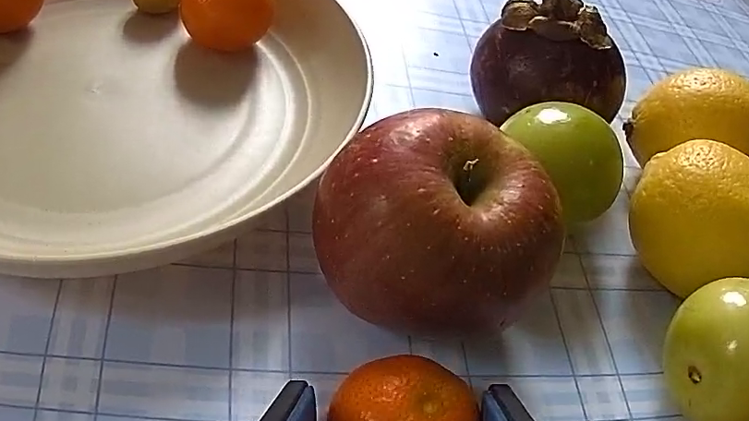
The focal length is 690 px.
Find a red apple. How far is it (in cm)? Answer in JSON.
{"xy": [436, 223], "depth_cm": 16.1}
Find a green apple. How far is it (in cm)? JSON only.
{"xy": [733, 341], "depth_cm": 17.6}
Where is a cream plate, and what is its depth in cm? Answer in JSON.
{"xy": [102, 145], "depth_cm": 21.7}
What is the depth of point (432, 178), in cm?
16.4
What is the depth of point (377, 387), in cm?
14.2
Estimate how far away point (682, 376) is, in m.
0.19
